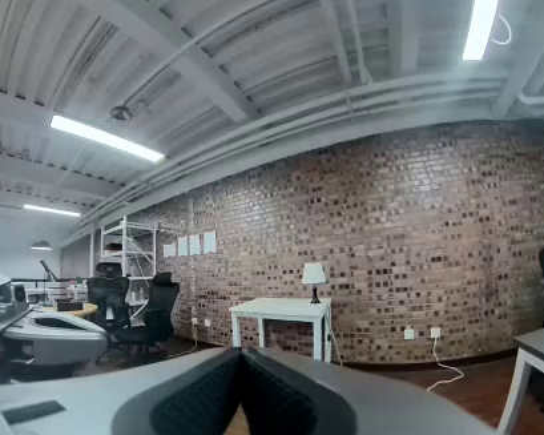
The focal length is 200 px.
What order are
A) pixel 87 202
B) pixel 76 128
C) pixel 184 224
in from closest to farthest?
pixel 76 128 → pixel 184 224 → pixel 87 202

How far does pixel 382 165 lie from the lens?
1.86m

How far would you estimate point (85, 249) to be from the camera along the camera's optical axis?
404.7cm

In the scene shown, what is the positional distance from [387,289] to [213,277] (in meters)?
1.94

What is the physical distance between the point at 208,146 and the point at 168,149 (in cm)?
96.1

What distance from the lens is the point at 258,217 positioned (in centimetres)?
227.8

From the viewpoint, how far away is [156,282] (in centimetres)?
206.6

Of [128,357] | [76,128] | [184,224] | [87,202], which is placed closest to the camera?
[76,128]

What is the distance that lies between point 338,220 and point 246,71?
1663 mm

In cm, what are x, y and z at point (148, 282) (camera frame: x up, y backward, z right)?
(-100.0, -266.2, -193.3)

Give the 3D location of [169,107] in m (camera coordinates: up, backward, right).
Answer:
(1.252, -1.921, -1.082)

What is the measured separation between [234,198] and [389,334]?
220.1 centimetres

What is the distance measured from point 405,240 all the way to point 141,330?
271.5cm

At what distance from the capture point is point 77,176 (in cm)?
259.2

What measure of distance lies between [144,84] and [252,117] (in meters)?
1.13

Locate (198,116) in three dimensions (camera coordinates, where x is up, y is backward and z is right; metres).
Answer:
(1.208, -2.157, -0.822)

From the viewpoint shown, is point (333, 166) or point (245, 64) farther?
point (333, 166)

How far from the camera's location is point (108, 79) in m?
1.34

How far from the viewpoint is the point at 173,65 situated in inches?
47.84

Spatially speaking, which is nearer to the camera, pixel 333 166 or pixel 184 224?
pixel 333 166

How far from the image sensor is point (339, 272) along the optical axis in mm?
1831

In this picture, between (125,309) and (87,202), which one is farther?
(87,202)

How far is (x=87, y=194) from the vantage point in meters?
2.77
